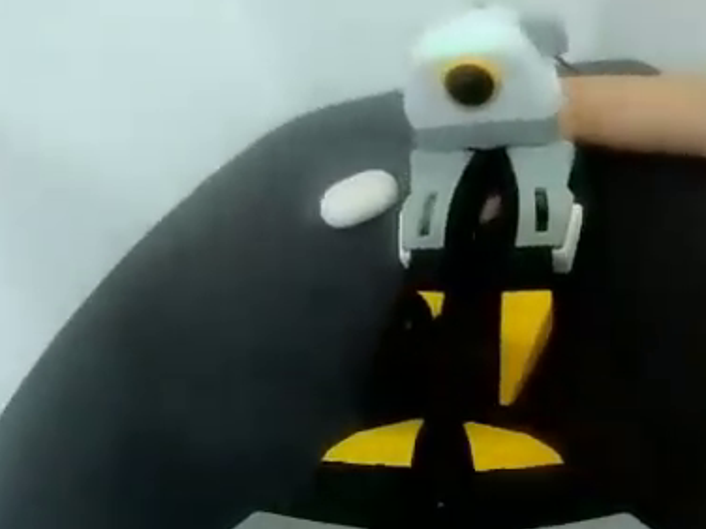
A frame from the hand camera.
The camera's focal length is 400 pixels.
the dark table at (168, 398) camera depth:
238 mm
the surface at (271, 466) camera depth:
170 mm
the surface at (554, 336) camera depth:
160 mm
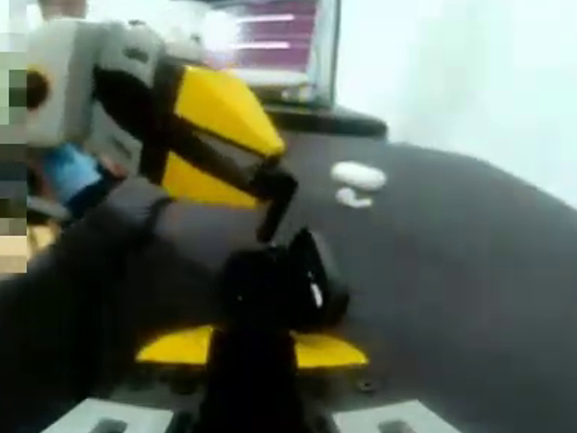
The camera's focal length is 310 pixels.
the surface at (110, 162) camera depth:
156 mm
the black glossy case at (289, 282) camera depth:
150 mm
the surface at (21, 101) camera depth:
114 mm
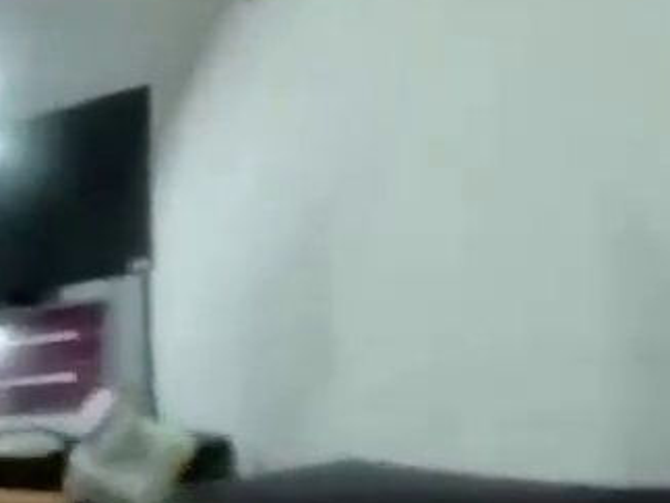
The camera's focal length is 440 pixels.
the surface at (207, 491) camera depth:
621 mm
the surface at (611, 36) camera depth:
430 mm
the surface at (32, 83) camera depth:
1523 mm
